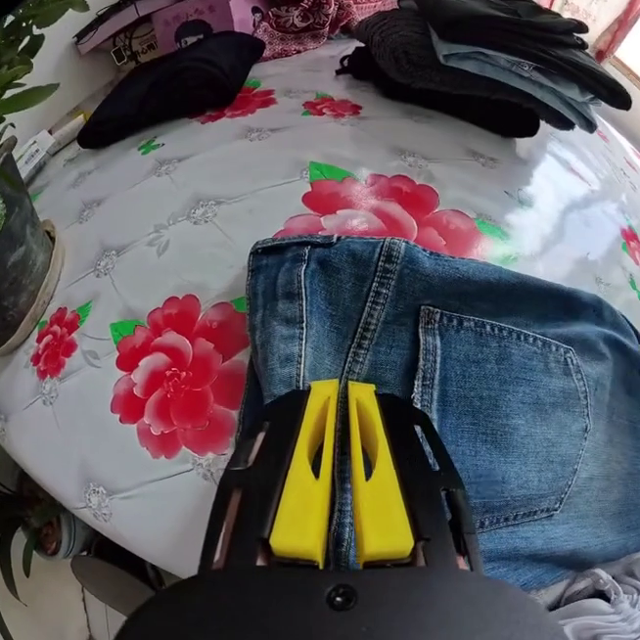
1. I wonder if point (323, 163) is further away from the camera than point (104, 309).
yes
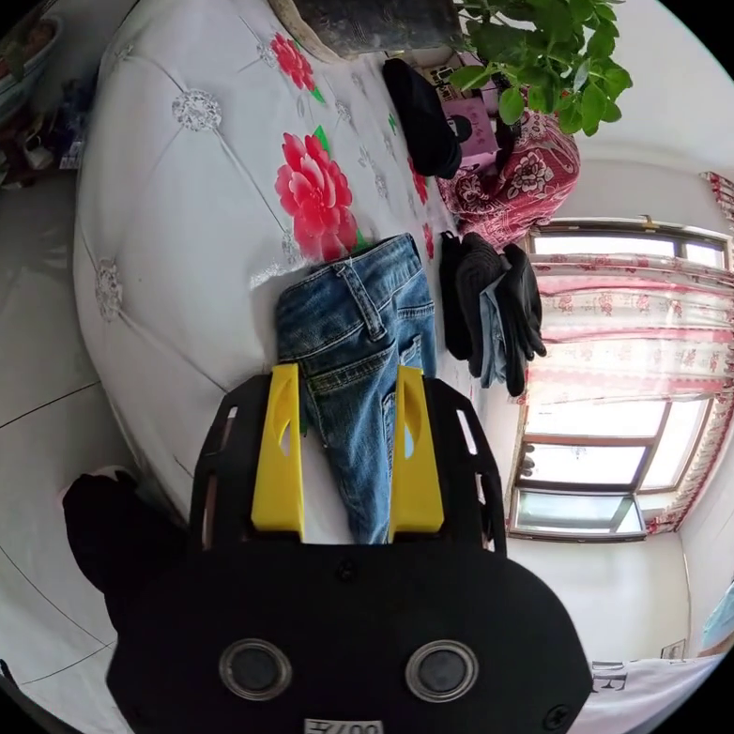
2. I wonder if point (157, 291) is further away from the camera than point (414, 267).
no
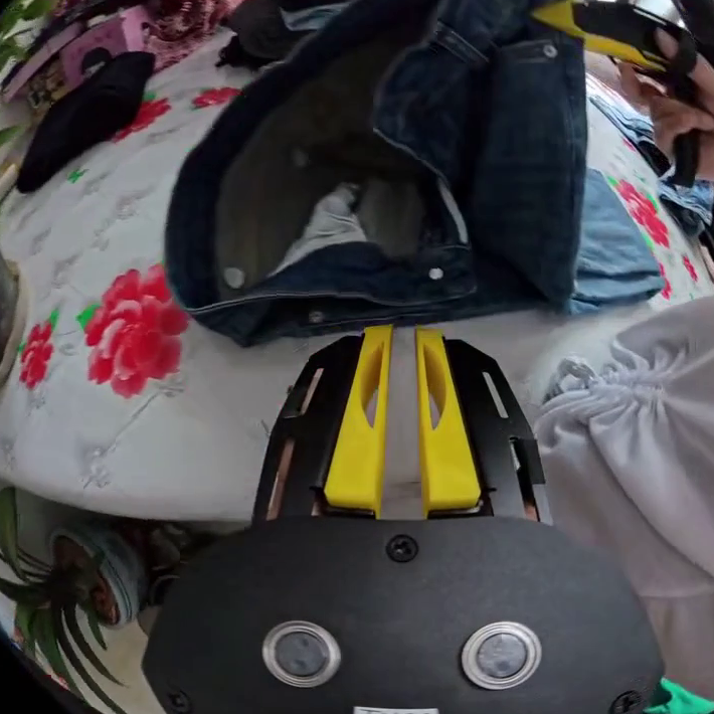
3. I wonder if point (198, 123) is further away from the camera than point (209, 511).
yes
